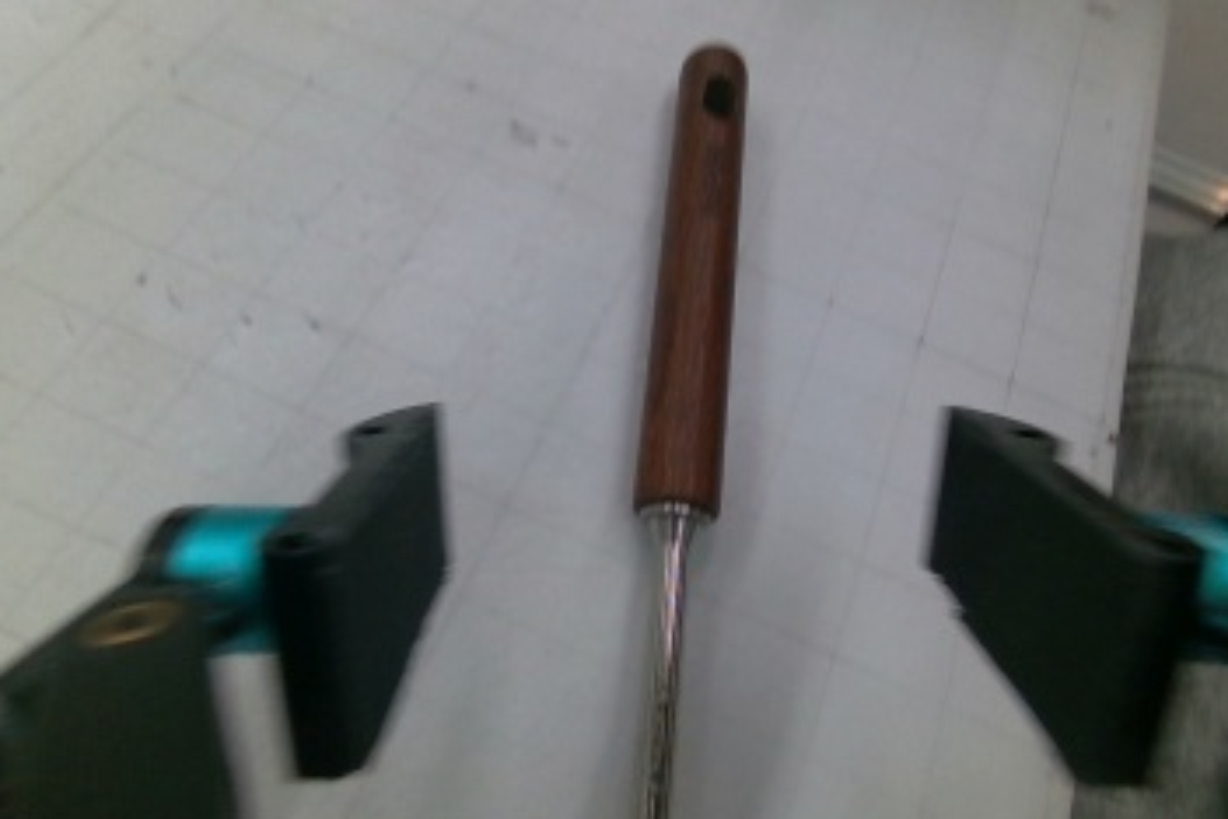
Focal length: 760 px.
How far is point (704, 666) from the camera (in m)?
0.146
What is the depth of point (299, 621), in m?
0.067
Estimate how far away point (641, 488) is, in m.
0.147
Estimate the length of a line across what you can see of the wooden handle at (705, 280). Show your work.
Physical size ≈ 1.6 cm
Edges: (658, 277), (731, 282)
Size in the image = √((731 − 658)² + (282 − 277)²) = 73 px
